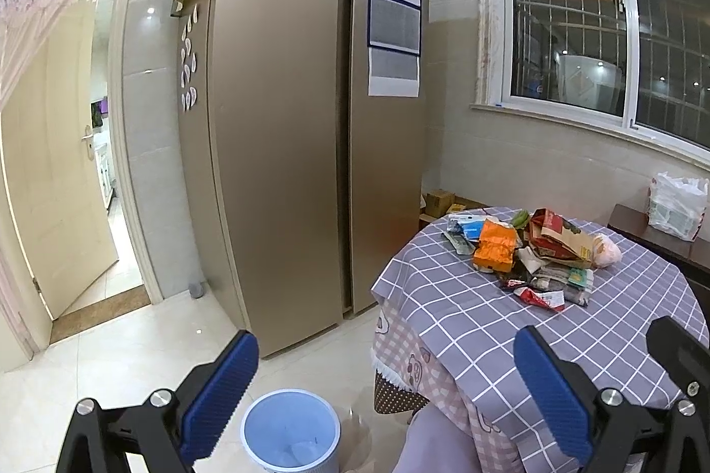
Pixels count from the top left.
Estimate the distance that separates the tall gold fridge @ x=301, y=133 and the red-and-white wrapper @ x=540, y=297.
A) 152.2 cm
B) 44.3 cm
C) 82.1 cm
C)
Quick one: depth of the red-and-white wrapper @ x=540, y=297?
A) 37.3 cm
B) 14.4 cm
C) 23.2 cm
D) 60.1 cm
A)
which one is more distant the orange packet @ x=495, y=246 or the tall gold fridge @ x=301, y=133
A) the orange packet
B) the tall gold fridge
B)
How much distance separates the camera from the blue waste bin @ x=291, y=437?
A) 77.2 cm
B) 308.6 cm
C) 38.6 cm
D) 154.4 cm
A)
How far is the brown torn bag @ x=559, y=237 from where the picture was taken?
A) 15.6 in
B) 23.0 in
A)
